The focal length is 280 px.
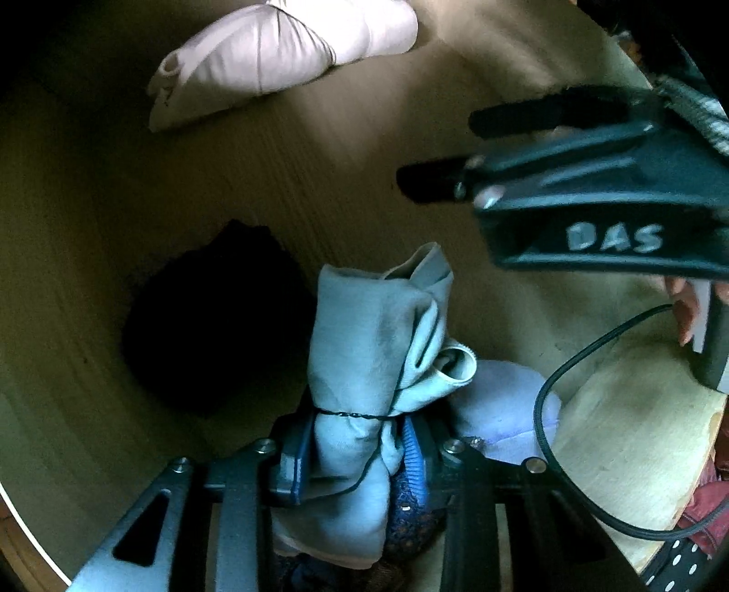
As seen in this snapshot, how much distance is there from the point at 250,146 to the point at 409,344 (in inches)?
5.36

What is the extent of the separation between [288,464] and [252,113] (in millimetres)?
177

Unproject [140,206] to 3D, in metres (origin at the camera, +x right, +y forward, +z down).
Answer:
(-0.126, 0.117, -0.061)

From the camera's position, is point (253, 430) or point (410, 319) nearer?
point (410, 319)

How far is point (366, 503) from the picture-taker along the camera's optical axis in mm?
87

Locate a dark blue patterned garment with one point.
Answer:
(410, 510)

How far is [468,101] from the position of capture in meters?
0.14

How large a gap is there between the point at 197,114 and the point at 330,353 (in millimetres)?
163

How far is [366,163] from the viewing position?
139mm

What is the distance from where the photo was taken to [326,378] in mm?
85

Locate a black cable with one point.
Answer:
(538,414)

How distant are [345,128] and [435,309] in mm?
121

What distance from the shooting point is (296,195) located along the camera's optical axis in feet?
0.44

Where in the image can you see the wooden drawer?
(283, 191)

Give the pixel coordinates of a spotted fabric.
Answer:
(679, 569)

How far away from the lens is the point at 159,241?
121 mm

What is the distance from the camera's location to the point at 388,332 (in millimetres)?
79

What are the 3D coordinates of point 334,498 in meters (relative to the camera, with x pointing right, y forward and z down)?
(-0.010, 0.089, 0.070)

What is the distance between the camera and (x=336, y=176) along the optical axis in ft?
0.45

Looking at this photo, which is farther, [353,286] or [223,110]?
[223,110]

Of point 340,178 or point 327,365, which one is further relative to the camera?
point 340,178
